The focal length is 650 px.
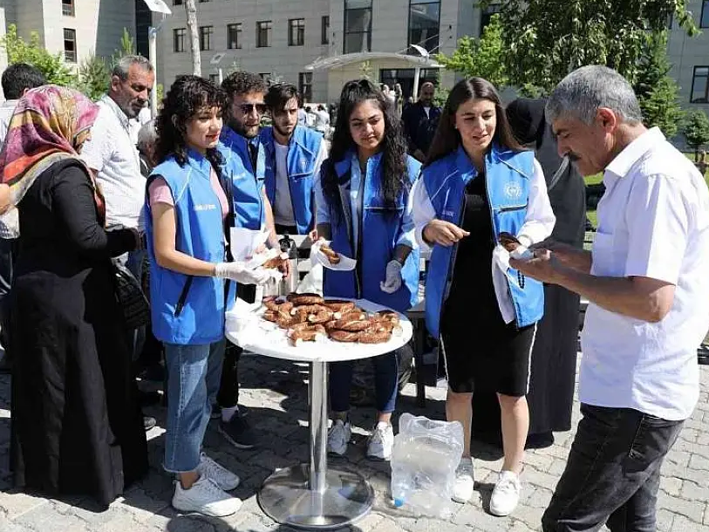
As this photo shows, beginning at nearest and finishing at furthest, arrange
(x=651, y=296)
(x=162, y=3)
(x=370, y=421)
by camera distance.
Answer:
(x=651, y=296) < (x=370, y=421) < (x=162, y=3)

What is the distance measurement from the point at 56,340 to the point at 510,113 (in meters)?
2.52

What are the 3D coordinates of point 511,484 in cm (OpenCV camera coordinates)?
(78, 110, 334)

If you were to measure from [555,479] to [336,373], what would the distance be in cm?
132

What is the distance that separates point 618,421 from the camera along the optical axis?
2.07 metres

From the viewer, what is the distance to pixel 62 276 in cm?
283

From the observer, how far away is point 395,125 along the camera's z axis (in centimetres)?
360

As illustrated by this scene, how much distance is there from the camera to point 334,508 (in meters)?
3.20

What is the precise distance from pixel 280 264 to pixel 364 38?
132ft

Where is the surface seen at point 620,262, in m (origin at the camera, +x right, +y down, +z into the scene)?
(0.79, -0.01, 2.00)

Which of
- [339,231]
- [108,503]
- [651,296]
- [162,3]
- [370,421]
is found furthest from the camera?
[162,3]

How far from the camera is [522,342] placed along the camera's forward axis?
3.22 metres

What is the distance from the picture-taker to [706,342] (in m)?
6.05

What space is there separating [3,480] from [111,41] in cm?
5550

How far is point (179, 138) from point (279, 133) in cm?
192

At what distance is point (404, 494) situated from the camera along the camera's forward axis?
3.26 meters

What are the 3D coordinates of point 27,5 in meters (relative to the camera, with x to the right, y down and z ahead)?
(-24.33, -19.39, 46.68)

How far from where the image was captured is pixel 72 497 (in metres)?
3.19

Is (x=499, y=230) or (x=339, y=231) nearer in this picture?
(x=499, y=230)

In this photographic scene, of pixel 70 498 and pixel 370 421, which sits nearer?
pixel 70 498

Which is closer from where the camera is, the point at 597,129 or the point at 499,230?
the point at 597,129

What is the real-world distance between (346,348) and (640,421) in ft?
3.66

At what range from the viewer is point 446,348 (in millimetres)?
3333
